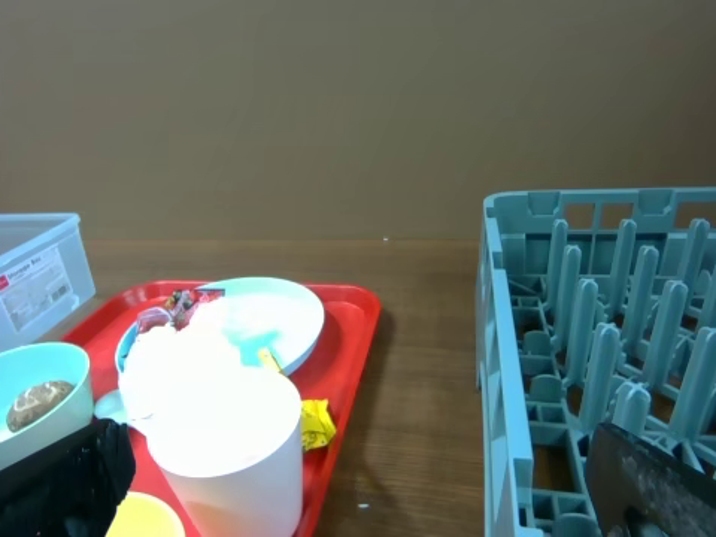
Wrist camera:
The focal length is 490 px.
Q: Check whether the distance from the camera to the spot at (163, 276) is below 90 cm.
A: Yes.
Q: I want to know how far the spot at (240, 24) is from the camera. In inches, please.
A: 22.0 in.
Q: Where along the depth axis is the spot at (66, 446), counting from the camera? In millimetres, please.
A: 77 mm.
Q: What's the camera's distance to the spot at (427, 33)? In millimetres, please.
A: 524 mm.
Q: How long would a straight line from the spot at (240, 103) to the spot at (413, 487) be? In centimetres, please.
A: 49.1 cm.
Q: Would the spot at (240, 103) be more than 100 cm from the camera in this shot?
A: No.
